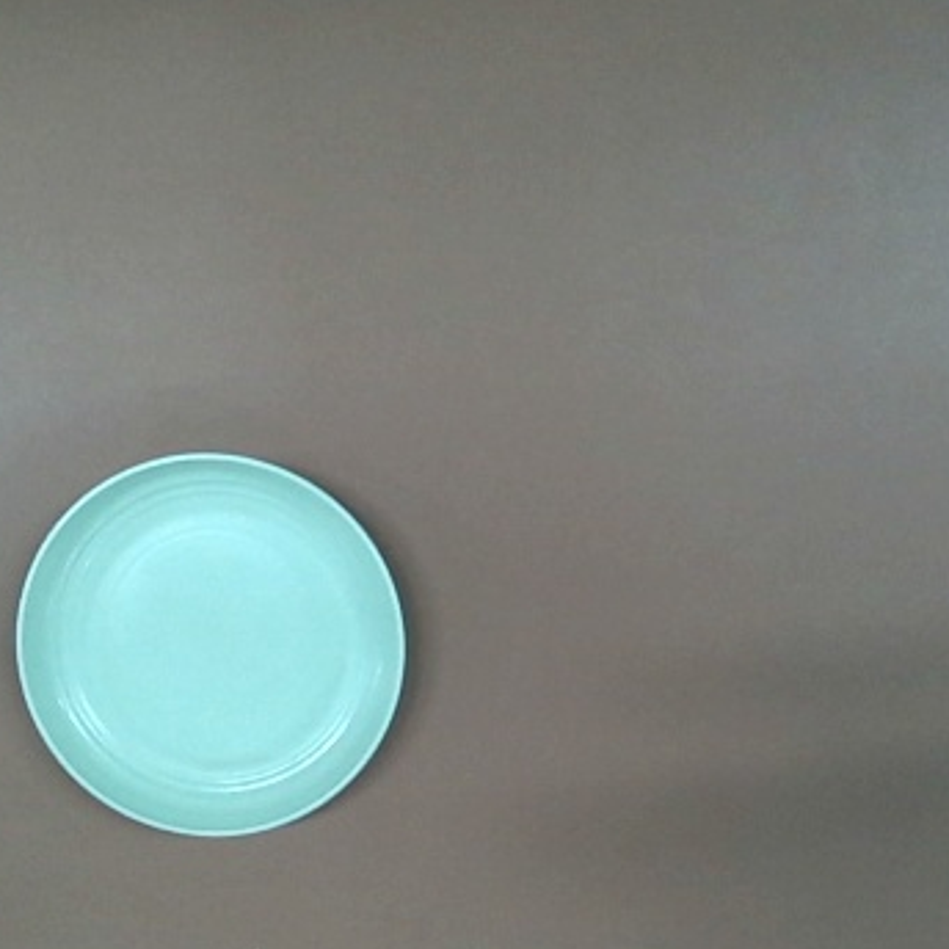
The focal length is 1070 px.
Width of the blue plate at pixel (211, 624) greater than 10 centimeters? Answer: Yes
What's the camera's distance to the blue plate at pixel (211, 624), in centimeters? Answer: 56.3 centimeters
